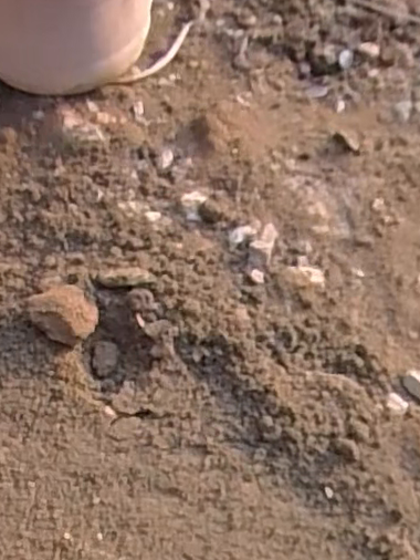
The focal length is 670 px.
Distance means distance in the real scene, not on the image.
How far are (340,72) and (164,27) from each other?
0.216m

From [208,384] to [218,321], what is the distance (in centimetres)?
5.7

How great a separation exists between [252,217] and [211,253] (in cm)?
6.8

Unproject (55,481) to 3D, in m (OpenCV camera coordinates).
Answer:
(-0.126, 0.164, 0.533)

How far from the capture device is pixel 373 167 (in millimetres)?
735

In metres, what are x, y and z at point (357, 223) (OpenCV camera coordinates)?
(0.144, -0.057, 0.699)

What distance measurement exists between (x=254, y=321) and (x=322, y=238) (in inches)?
4.91

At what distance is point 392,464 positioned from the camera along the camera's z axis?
57.1cm

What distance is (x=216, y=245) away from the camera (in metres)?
0.672

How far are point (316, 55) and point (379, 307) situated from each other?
32.9cm

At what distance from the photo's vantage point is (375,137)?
0.764m

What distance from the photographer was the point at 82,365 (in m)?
0.588

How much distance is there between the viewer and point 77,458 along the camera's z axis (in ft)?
1.786

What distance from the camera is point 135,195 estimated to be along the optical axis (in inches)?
26.97

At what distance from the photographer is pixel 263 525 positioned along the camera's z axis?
0.544m

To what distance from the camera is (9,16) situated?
1.980 ft

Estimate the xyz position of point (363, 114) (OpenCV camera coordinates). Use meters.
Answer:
(0.168, -0.185, 0.783)
